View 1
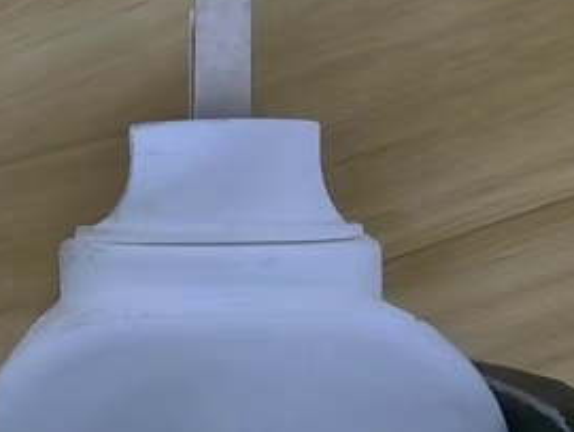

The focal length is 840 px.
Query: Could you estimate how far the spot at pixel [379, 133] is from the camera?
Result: In this image, the depth of the spot at pixel [379, 133] is roughly 12.2 cm.
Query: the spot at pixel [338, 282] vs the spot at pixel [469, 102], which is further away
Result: For the spot at pixel [338, 282] versus the spot at pixel [469, 102], the deeper object is the spot at pixel [469, 102].
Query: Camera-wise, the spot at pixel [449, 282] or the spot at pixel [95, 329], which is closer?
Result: The nearer to the camera, of the spot at pixel [449, 282] and the spot at pixel [95, 329], is the spot at pixel [95, 329].
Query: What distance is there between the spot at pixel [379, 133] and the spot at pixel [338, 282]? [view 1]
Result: Straight-line distance, the spot at pixel [379, 133] to the spot at pixel [338, 282]: 4.3 cm.
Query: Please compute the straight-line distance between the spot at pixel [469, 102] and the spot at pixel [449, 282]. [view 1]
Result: A straight line from the spot at pixel [469, 102] to the spot at pixel [449, 282] would be 2.5 cm long.
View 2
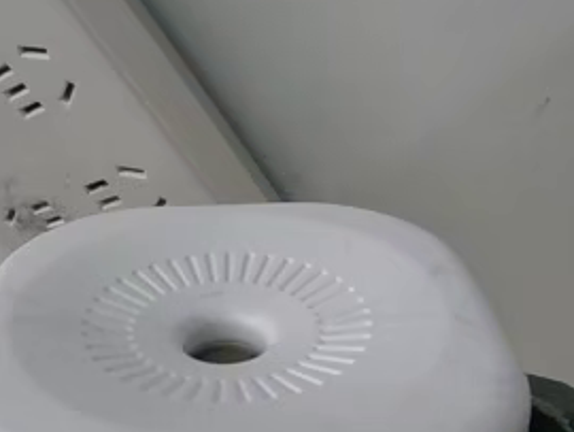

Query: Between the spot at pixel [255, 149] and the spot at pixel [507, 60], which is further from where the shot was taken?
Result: Between the spot at pixel [507, 60] and the spot at pixel [255, 149], the object deeper in the scene is the spot at pixel [255, 149].
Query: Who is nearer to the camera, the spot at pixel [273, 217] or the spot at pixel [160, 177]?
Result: Comparing how far the spot at pixel [273, 217] and the spot at pixel [160, 177] are from the camera, the nearer is the spot at pixel [273, 217].
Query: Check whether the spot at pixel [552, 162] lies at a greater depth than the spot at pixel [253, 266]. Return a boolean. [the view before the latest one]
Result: True
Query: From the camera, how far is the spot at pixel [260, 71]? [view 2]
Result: The estimated depth of the spot at pixel [260, 71] from the camera is 24.7 cm.
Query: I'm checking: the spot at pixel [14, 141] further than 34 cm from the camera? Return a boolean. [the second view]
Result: False
